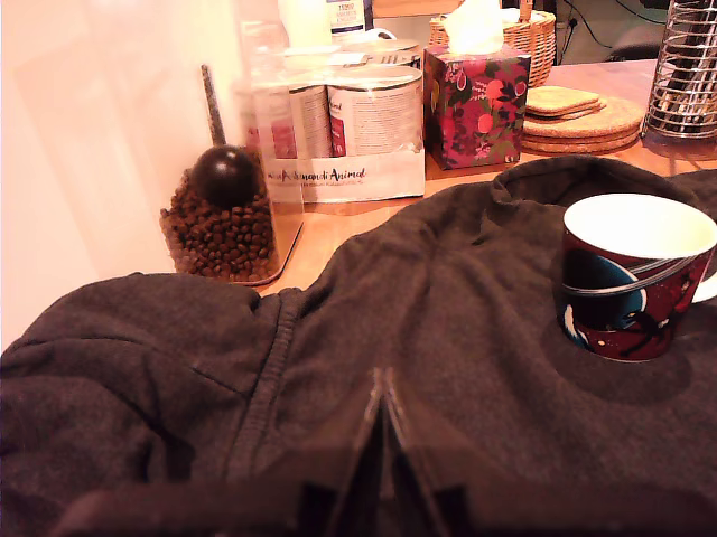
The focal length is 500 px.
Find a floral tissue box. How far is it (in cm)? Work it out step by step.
Position in the image: (473, 103)
Edges: (477, 55), (477, 167)
Size in the image = 167 - 55 = 112 px
Actual size ≈ 13.3 cm
Depth = focal length * actual size / size in the image = 500 * 13.3 / 112 = 59.4 cm
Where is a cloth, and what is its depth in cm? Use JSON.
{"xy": [448, 291], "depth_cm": 38.2}
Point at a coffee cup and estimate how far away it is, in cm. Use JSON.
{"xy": [633, 281], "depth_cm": 29.2}
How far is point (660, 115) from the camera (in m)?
0.66
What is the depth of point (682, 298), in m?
0.30
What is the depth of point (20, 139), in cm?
30.5
